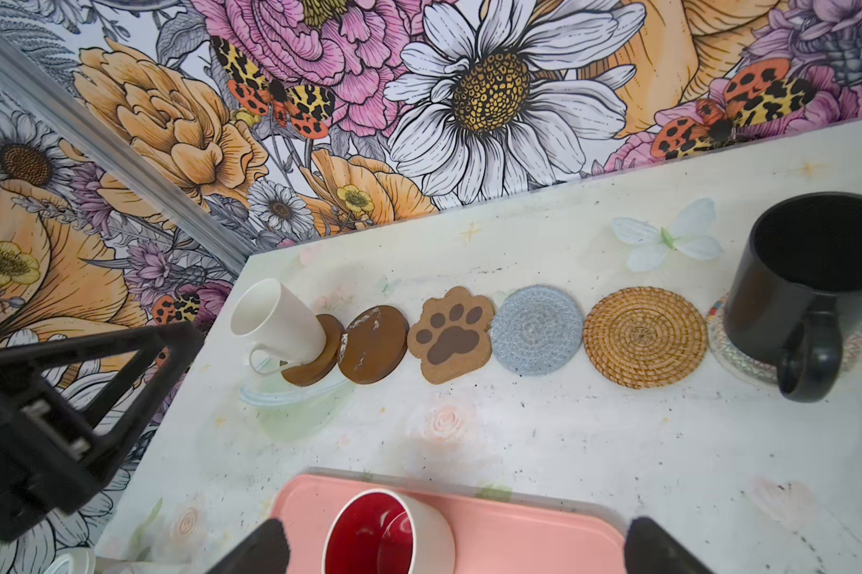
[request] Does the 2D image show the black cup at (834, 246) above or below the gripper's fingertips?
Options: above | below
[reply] above
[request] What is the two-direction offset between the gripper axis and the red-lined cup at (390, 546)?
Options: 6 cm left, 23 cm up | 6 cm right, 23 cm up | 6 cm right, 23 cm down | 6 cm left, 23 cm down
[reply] 6 cm left, 23 cm down
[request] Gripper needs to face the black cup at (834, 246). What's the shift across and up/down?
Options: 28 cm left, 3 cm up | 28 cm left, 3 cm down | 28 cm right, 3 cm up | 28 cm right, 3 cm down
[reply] 28 cm right, 3 cm up
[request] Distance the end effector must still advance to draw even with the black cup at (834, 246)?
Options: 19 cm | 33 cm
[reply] 19 cm
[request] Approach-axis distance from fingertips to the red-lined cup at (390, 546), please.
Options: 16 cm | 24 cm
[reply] 16 cm
